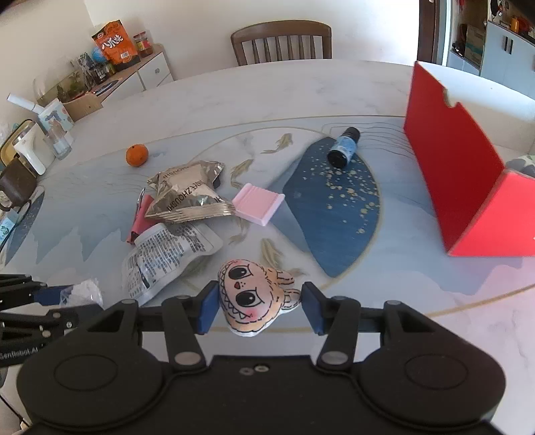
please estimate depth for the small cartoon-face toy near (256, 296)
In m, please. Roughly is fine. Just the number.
0.13
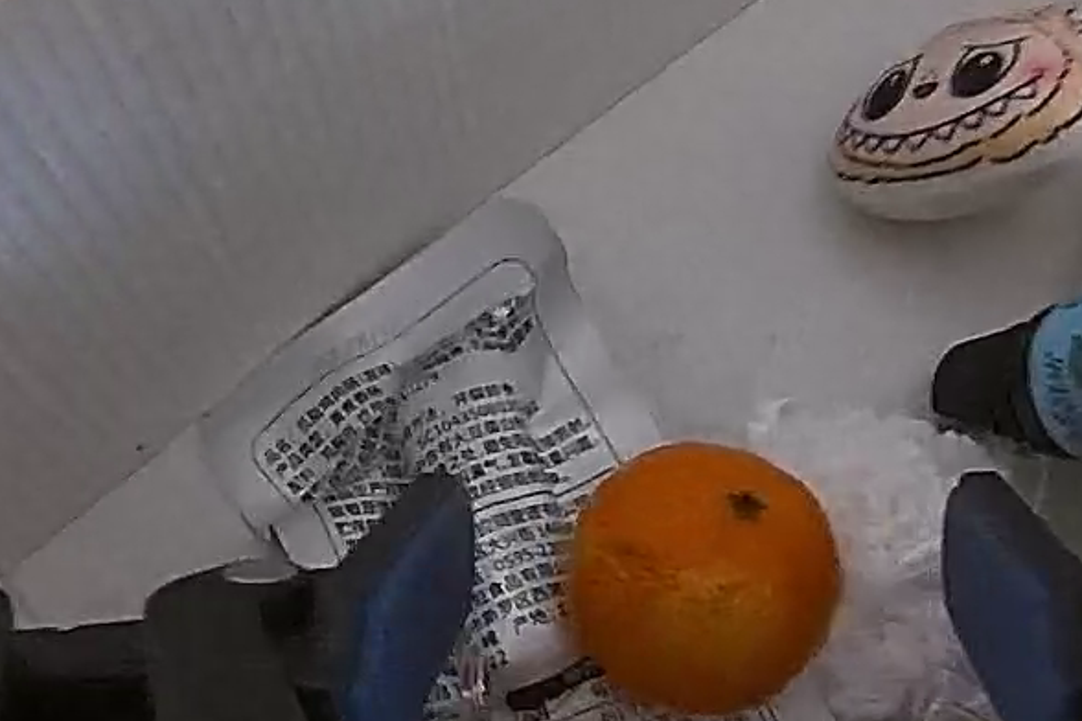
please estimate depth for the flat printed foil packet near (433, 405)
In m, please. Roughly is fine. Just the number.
0.21
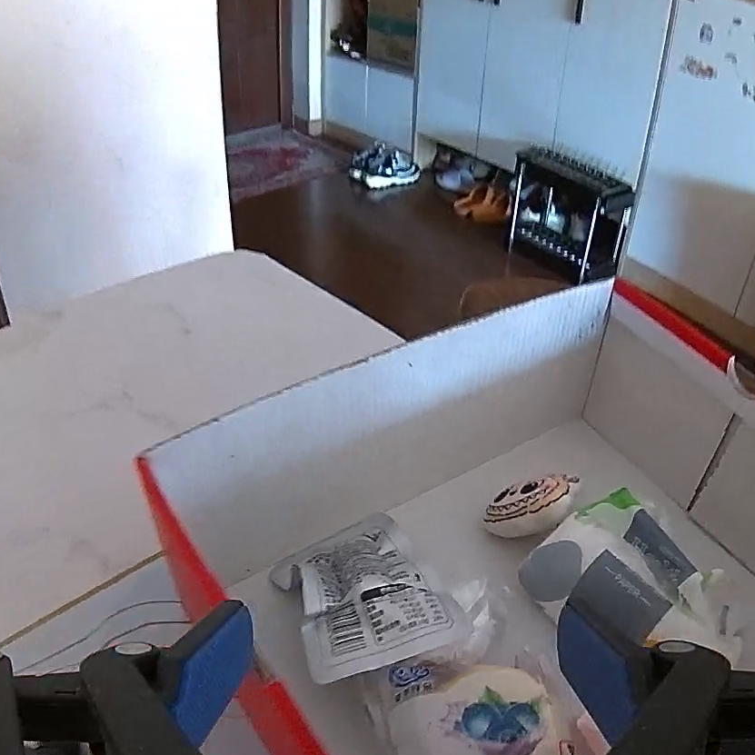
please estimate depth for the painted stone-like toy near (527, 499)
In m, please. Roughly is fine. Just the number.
0.34
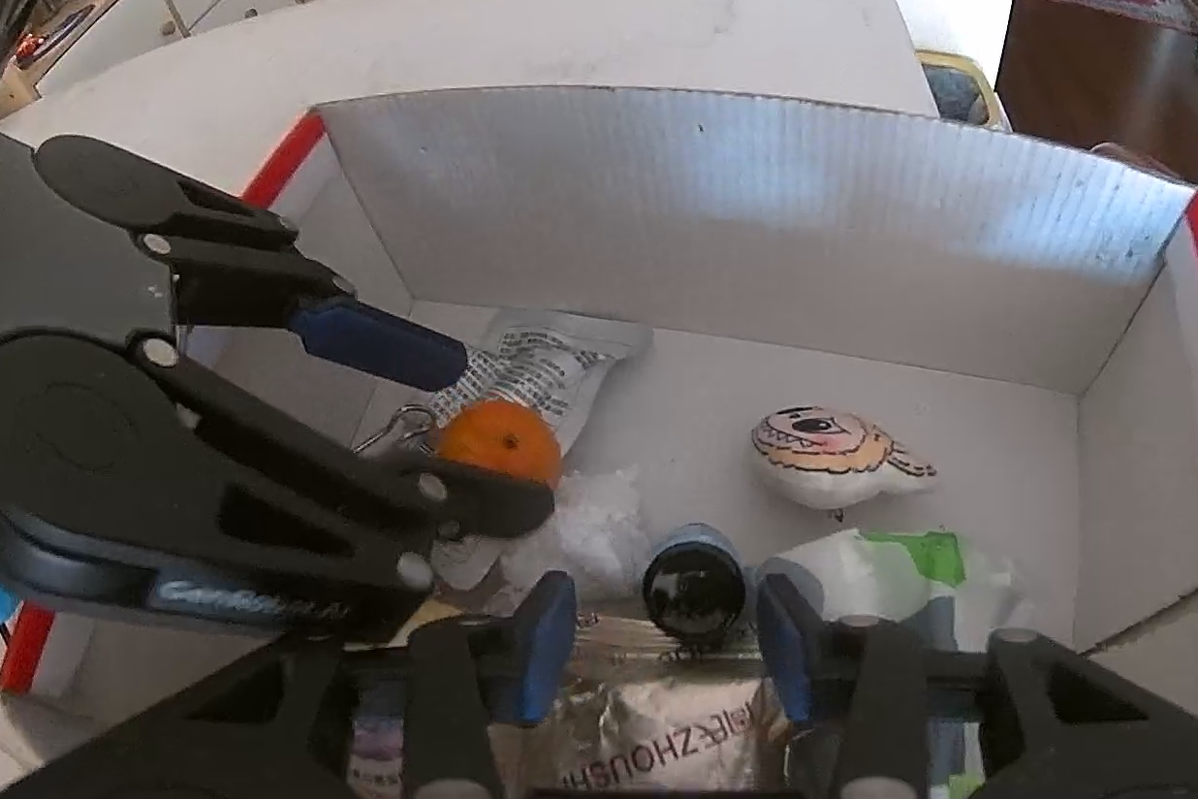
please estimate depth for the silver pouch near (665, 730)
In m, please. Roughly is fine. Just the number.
0.15
